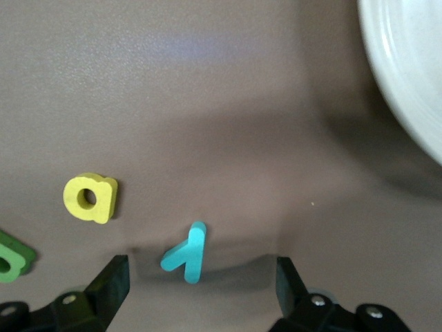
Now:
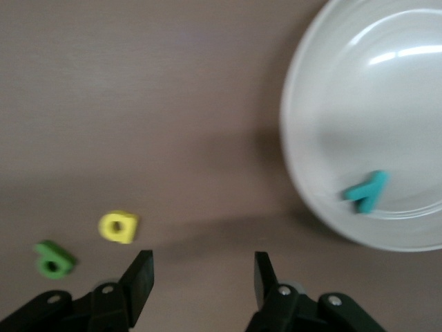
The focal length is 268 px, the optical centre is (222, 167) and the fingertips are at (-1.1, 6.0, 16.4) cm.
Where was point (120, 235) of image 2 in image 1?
[93, 211]
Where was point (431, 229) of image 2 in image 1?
out of view
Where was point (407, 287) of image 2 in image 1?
out of view
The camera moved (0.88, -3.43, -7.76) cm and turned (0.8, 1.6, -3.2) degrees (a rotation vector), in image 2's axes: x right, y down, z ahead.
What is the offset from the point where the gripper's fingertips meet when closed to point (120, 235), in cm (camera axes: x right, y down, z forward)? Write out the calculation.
In image 1: (93, 211)
Lens distortion: small
Corrected for the turn = (93, 211) rotated by (-0.8, -1.6, 3.2) degrees = (81, 208)
Parallax in x = 81 - 120 = -39 px
Pixels from centre = 81 - 222 = -141 px
Depth = (focal length * move right - pixels from centre * move ahead) / parallax = (268 * 0.88 - (-141) * (-7.76)) / (-39) = (235.84 - 1094.16) / (-39) = -858.32 / (-39) = 22.0 cm
Right of the camera = (x - centre x) * depth / focal length = (120 - 222) * 22.0 / 268 = -8.4 cm
Down from the camera = (y - centre y) * depth / focal length = (235 - 167) * 22.0 / 268 = 5.6 cm
From the fingertips = (right, down, depth) - fingertips = (-8.4, 5.6, 22.0) - (-1.1, 6.0, 16.4) = (-7.3, -0.4, 5.6) cm
Between the fingers? no
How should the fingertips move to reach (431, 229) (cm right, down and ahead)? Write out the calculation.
In image 1: out of view, so can't triangulate
Depth: about 20.3 cm
Right of the camera: about 16.0 cm
Down from the camera: about 4.8 cm
From the fingertips = (right, down, depth) - fingertips = (16.0, 4.8, 20.3) - (-1.1, 6.0, 16.4) = (17.1, -1.2, 3.9) cm
Between the fingers? no
